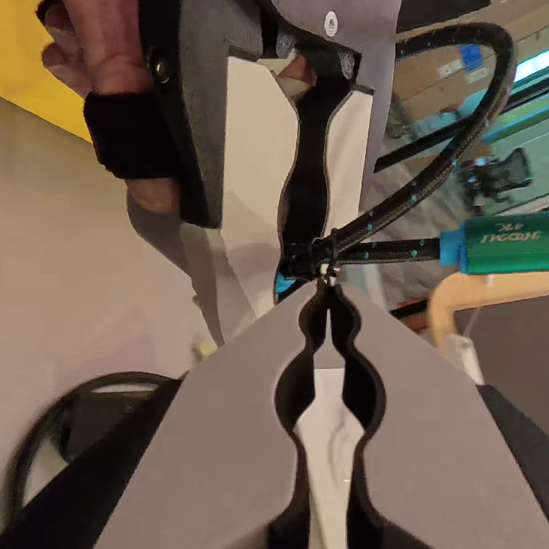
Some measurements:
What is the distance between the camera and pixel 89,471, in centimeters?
7.7
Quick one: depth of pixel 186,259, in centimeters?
16.0
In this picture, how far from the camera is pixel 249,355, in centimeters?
10.2
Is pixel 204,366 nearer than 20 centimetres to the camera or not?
yes
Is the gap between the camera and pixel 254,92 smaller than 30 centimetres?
yes
